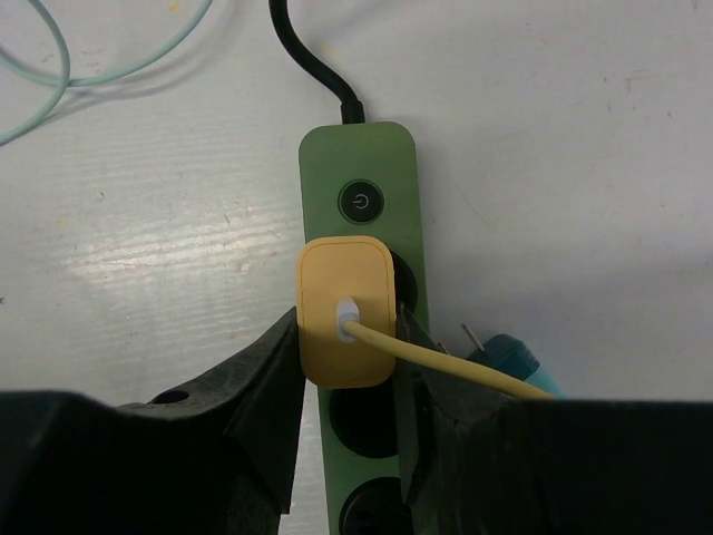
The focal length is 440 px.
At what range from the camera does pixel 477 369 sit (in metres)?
0.089

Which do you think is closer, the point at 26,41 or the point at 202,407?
the point at 202,407

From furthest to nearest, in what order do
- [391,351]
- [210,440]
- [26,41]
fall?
[26,41], [391,351], [210,440]

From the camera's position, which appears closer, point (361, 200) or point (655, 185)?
point (361, 200)

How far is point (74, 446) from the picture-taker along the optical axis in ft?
0.129

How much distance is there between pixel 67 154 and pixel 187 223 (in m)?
0.059

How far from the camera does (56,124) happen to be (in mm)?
184

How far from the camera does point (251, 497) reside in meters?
0.084

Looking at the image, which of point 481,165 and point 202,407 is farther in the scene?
point 481,165

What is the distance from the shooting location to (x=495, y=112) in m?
0.192

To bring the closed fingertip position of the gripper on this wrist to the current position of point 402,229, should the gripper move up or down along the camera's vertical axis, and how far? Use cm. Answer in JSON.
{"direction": "up", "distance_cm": 3.2}

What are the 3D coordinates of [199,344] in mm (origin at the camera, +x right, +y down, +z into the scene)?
(-71, 34, 188)

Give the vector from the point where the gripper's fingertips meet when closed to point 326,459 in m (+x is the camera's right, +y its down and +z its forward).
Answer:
(-0.009, 0.055, 0.015)

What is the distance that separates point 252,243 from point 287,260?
1.7 centimetres

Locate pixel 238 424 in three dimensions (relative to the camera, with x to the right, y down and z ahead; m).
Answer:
(-0.022, 0.027, 0.075)

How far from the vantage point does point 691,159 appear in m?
0.196

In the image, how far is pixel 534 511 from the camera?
0.035m

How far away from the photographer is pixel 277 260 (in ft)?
0.618

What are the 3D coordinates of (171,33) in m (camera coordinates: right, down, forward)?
(-0.083, -0.099, 0.185)

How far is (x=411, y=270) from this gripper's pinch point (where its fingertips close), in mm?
31

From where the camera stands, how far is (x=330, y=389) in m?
0.162

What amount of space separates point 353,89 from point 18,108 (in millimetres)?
142

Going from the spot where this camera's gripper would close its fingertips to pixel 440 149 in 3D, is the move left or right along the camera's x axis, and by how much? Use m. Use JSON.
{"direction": "right", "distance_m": 0.038}

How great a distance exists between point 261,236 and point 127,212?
0.058 m

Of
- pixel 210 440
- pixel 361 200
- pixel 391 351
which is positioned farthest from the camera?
pixel 361 200

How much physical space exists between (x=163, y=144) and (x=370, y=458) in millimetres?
154

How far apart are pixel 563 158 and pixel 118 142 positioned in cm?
19.3
